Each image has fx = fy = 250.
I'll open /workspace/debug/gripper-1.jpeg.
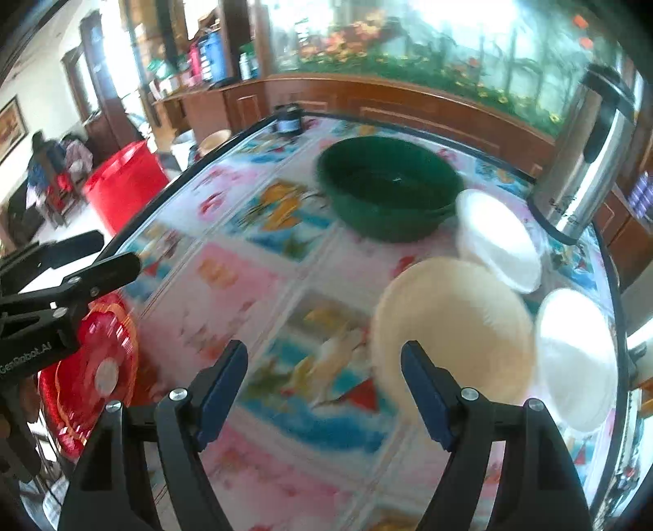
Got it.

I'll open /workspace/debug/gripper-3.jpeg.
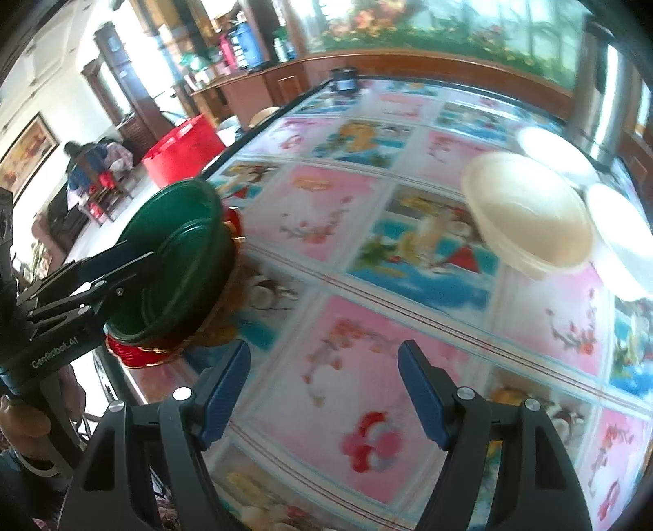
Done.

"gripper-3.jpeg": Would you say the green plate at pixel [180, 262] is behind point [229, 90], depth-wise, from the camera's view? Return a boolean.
false
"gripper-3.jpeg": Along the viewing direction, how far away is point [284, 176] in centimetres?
approximately 31.4 centimetres
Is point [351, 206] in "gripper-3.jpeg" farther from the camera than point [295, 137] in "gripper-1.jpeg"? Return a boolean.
false
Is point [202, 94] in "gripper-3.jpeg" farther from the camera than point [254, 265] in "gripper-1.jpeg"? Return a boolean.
true
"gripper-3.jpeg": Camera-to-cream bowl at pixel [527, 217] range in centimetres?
approximately 19.7 centimetres
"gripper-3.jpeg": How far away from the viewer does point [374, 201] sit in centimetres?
approximately 25.3 centimetres
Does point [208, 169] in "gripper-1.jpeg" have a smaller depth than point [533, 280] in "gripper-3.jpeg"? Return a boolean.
false
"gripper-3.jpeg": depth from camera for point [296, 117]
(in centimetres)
approximately 42.3 centimetres
